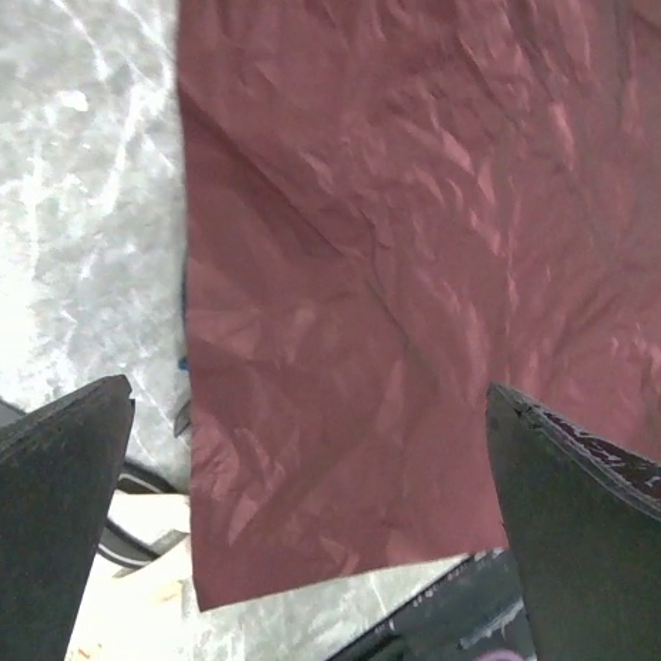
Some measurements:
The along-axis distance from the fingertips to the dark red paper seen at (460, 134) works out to 13.2 inches.
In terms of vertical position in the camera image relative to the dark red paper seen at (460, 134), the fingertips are further down.
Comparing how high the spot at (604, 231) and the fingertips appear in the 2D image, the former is higher.
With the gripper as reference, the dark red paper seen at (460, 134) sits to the right.
